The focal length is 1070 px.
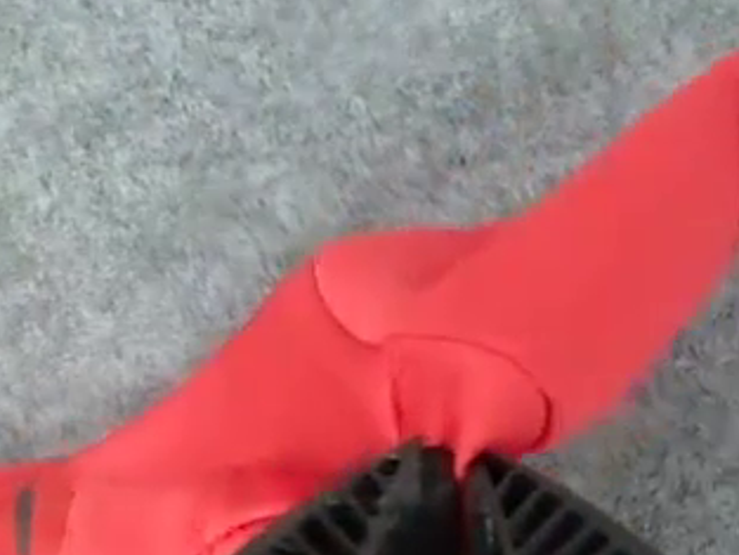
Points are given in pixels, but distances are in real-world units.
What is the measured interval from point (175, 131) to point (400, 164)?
0.052 meters

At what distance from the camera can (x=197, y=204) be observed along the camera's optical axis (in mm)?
258

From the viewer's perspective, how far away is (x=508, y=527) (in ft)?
0.382

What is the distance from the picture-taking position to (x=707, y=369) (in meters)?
0.245

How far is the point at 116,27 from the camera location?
0.858 ft

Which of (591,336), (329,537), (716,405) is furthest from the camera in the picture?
(716,405)

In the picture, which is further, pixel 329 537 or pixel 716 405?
pixel 716 405

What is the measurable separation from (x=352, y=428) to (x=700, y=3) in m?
0.148

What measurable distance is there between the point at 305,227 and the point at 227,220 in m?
0.018

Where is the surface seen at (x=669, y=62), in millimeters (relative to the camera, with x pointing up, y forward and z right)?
(51, 249, 70)

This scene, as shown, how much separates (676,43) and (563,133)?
0.034 meters

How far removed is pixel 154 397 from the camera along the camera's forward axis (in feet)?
0.840

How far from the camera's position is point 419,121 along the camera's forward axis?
0.254m

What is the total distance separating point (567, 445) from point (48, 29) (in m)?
0.154

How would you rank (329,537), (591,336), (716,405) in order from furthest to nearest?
1. (716,405)
2. (591,336)
3. (329,537)

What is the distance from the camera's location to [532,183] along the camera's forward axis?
25.1cm

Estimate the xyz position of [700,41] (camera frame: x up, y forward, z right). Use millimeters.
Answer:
(56, 248, 78)

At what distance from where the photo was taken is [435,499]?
126mm

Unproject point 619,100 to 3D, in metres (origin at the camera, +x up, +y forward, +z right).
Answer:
(0.042, 0.249, 0.059)

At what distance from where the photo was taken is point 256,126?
0.844 feet

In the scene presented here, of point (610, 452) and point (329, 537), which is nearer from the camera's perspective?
point (329, 537)

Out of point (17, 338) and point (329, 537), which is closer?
point (329, 537)

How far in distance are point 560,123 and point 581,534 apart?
0.155 metres
